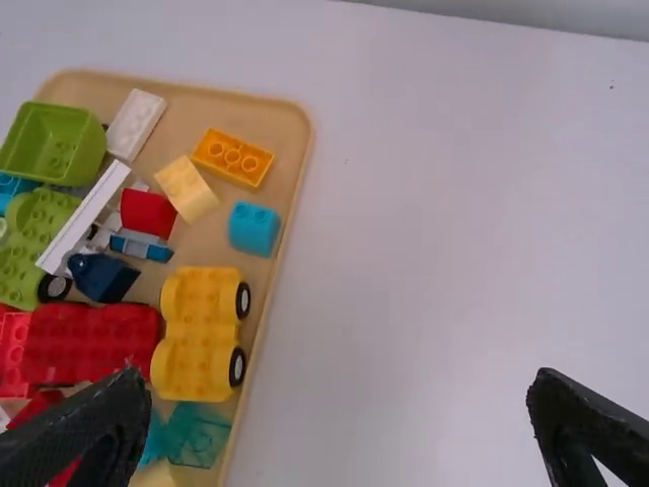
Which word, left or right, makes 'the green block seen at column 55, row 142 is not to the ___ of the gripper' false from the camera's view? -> left
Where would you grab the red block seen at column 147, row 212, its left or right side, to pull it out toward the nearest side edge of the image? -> left
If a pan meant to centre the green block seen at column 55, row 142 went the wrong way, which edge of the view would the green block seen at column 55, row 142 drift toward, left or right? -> left
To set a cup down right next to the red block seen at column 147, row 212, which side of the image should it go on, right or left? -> left
